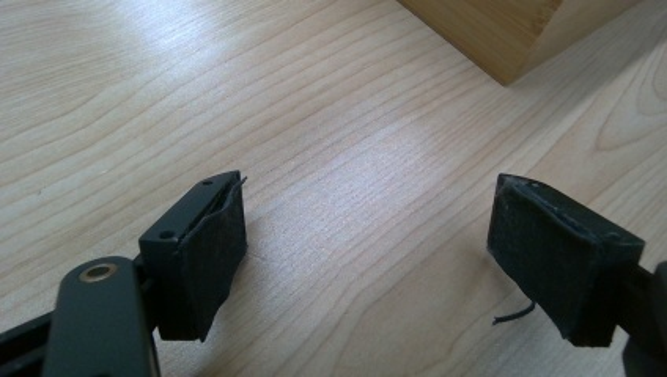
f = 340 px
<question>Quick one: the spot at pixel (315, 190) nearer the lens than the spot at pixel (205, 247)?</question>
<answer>No.</answer>
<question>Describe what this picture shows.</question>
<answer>Two black, padded gripper fingers are held open over a pale wood-grain surface, with the corner of a tan wooden box or block at the top right.</answer>
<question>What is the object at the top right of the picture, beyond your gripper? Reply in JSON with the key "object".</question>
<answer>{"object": "wooden box or block"}</answer>
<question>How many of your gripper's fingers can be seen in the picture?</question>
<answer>Two fingers.</answer>
